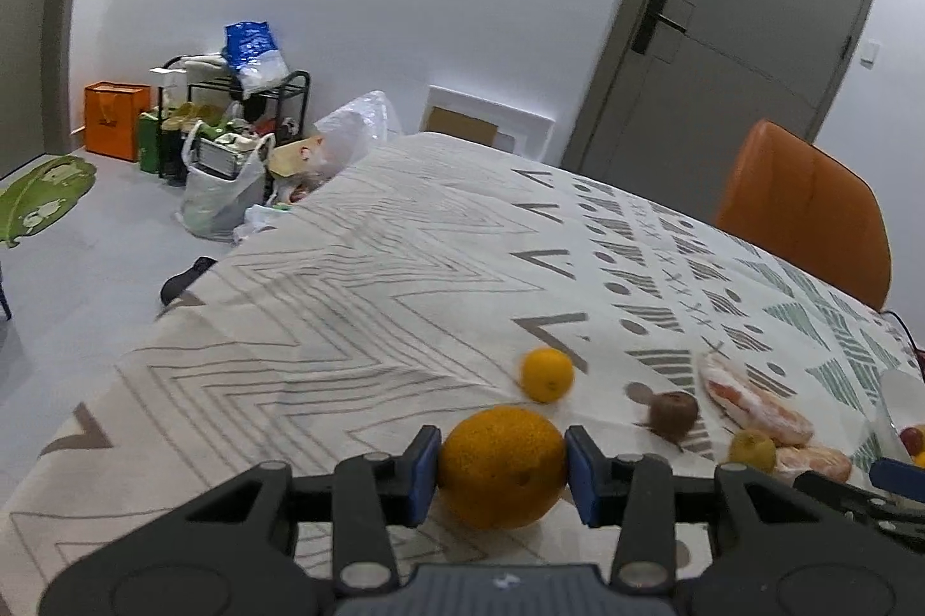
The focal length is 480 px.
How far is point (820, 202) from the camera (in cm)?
73.8
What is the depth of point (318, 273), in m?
0.236
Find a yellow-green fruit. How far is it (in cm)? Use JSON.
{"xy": [753, 450], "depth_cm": 20.4}
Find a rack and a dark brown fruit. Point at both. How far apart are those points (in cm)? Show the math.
Rack: at (291, 91), depth ~ 144.8 cm
Dark brown fruit: at (673, 414), depth ~ 21.5 cm
Offset across the image ~ 123.5 cm
Depth offset = 144.8 - 21.5 = 123.3 cm
Total distance = sqrt(offset across the image**2 + depth offset**2) = sqrt(123.5**2 + 123.3**2) = 174.5 cm
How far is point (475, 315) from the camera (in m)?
0.245
